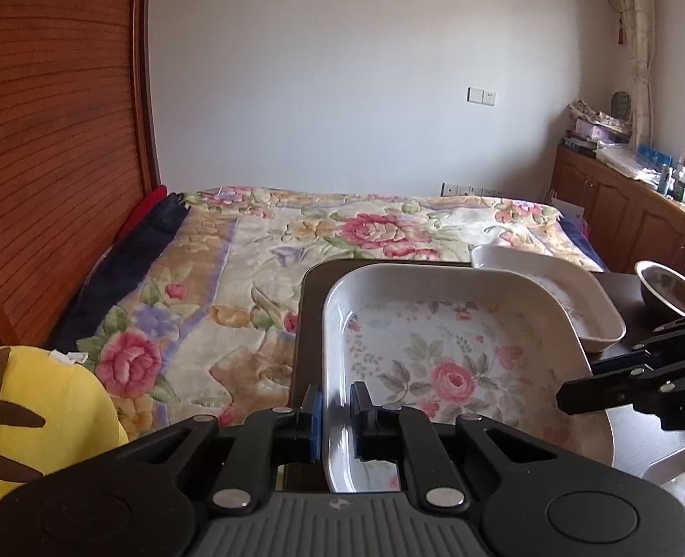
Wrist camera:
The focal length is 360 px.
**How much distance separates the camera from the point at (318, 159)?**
Around 193.9 centimeters.

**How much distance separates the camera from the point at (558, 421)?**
Around 16.4 centimeters.

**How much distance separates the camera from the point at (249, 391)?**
Around 52.9 centimeters.

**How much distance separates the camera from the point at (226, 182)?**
Around 196.2 centimeters.

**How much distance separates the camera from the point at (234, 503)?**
Around 5.4 centimeters.

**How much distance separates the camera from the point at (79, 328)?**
Around 49.9 centimeters.

